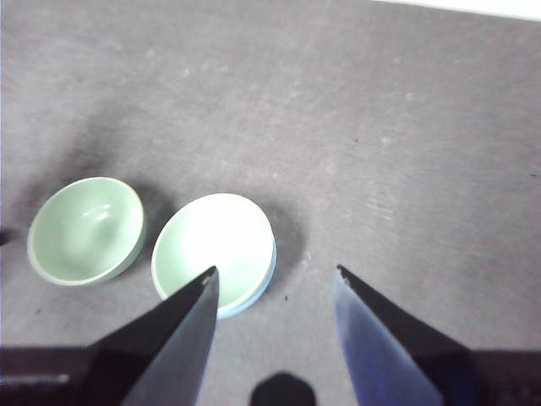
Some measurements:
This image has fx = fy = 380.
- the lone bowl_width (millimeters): 135
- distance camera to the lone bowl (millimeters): 495
